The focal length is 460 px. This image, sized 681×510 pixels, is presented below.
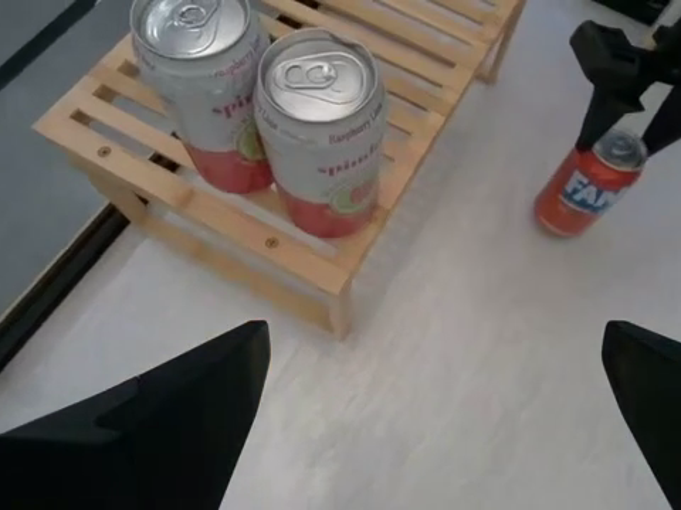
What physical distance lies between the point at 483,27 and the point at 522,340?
0.972ft

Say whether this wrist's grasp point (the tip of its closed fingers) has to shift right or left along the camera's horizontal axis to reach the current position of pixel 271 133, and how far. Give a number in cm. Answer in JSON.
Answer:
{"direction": "left", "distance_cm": 5.3}

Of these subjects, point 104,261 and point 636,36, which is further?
point 636,36

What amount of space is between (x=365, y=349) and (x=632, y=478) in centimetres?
28.0

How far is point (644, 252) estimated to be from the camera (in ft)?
1.57

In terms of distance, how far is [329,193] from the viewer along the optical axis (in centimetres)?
24.9

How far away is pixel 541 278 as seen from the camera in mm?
472

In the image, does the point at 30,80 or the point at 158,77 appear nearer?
the point at 158,77

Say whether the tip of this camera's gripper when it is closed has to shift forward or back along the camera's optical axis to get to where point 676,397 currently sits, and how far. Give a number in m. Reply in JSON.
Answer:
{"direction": "back", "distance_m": 0.033}

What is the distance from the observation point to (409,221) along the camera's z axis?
0.50 m

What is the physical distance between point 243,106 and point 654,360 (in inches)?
8.52

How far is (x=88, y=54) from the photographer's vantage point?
69.77 inches

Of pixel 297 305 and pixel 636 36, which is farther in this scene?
pixel 636 36

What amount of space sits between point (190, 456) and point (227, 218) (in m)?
0.25

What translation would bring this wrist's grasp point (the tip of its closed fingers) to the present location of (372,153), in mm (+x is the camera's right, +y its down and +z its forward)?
(-5, -72, 125)

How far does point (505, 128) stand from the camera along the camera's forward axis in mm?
543

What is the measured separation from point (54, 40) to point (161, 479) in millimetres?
2154

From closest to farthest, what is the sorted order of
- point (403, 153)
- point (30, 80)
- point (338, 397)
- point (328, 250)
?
point (403, 153)
point (328, 250)
point (338, 397)
point (30, 80)

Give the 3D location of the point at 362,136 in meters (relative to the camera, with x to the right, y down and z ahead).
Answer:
(0.011, -0.055, 0.216)

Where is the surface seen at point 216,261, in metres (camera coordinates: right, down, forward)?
(-0.125, 0.007, 0.485)

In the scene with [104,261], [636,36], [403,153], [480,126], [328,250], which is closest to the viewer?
[403,153]

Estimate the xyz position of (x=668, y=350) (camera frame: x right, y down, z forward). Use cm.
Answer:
(6.2, 1.8, 7.9)

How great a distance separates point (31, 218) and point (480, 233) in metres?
1.54

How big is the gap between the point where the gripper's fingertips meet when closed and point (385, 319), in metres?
0.36

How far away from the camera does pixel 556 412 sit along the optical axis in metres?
0.42

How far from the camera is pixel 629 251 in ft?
1.58

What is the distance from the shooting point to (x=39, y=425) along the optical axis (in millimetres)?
67
